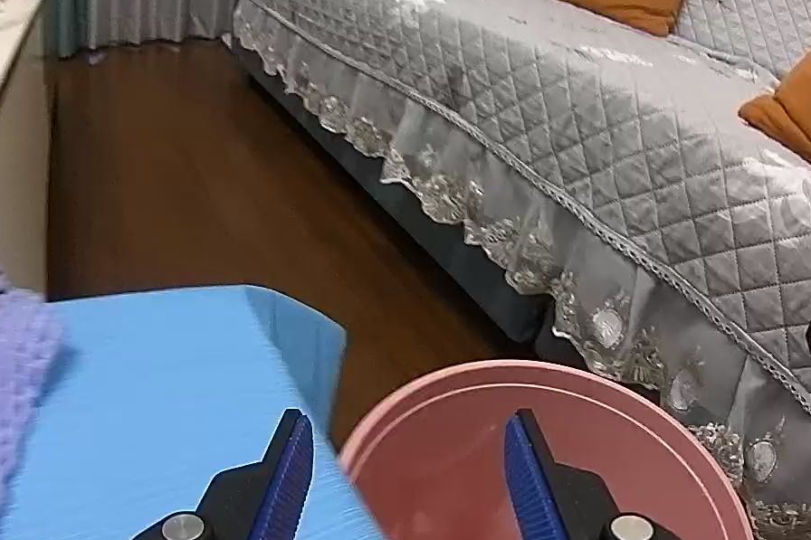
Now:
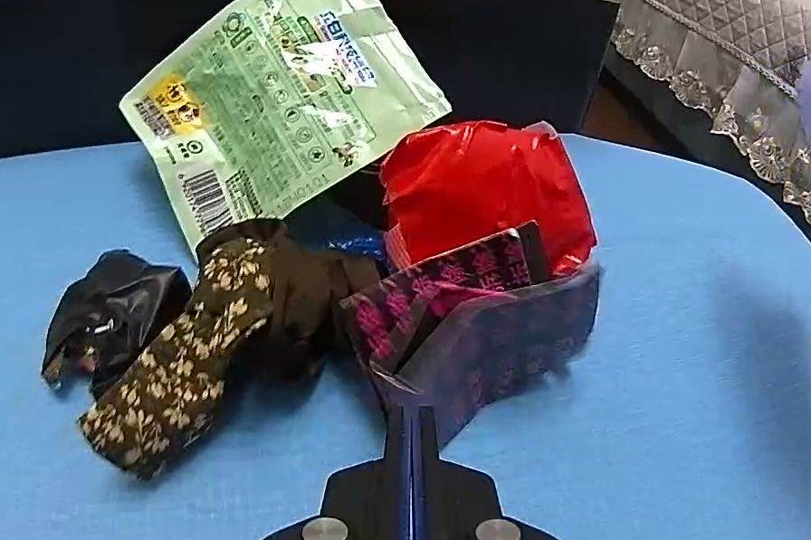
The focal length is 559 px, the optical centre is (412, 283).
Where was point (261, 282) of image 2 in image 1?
out of view
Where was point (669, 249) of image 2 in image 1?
[27, 440]
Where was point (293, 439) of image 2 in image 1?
out of view
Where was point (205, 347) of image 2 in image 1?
out of view
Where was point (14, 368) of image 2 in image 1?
out of view
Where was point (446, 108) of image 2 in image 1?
out of view
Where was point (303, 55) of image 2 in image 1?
out of view
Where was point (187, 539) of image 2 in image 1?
out of view
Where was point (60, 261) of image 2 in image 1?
out of view
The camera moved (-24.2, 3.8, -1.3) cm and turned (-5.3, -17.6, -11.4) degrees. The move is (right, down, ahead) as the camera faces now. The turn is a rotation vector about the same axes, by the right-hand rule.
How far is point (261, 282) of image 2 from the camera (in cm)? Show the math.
In image 1: out of view, so can't triangulate
Depth by eye: about 14.8 cm
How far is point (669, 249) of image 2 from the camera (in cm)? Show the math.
In image 1: (27, 440)
Lens distortion: too large to triangulate
Depth by eye: about 26.0 cm
